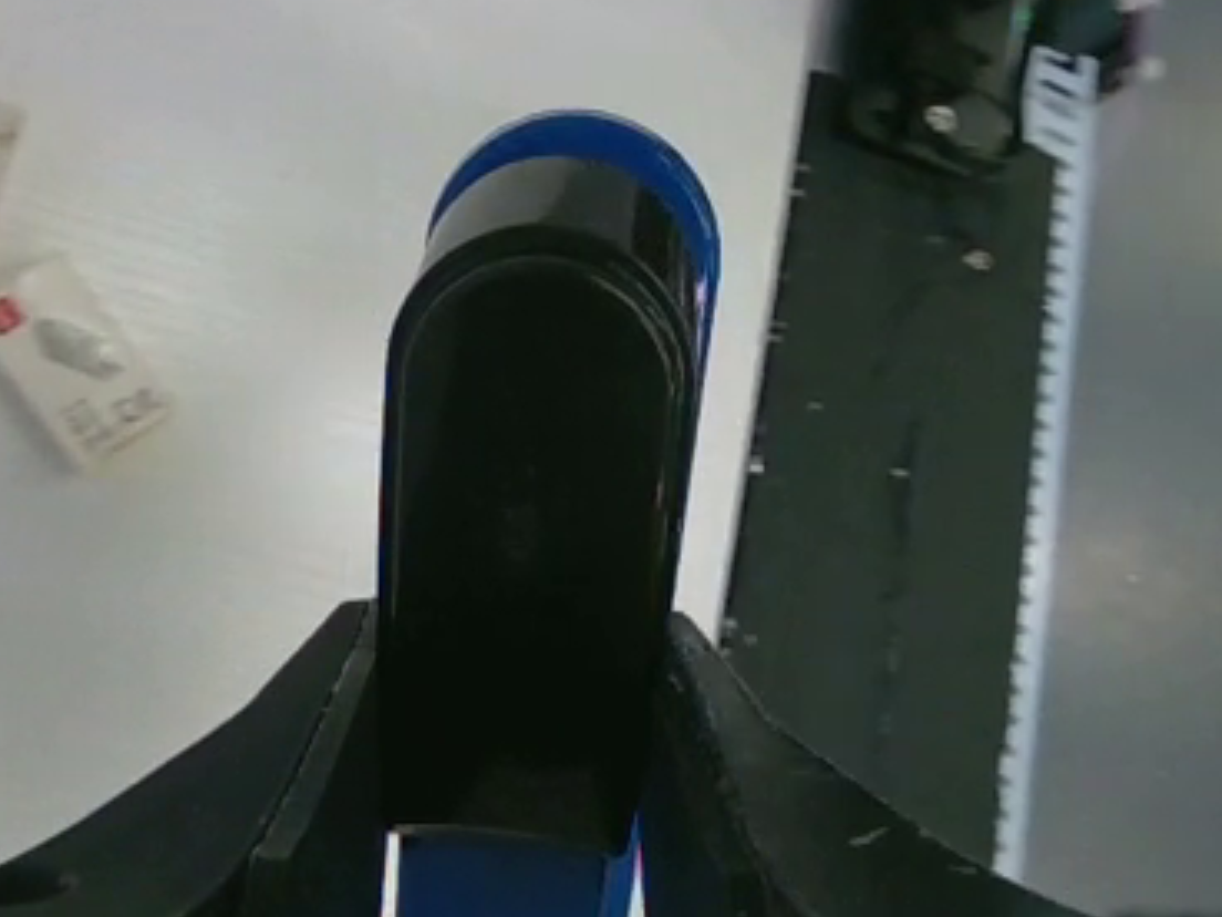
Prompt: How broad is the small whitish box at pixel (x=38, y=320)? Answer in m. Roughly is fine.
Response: That'd be about 0.03 m.

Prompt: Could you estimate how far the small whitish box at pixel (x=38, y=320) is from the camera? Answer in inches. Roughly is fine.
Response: Somewhere near 13 in.

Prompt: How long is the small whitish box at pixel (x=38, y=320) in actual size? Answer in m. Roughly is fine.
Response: Best guess, 0.05 m.

